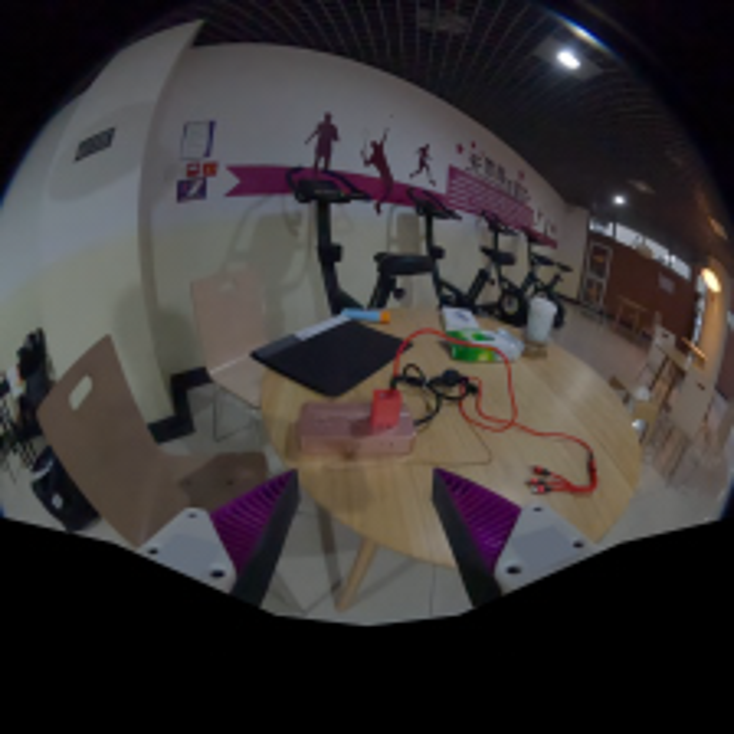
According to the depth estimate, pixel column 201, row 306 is 1.07 metres from the camera.
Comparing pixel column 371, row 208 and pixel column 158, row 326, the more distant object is pixel column 371, row 208.
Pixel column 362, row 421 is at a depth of 0.40 metres.
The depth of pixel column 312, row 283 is 2.14 metres.
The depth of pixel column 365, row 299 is 2.52 metres.
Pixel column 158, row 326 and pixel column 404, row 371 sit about 1.74 metres from each other.
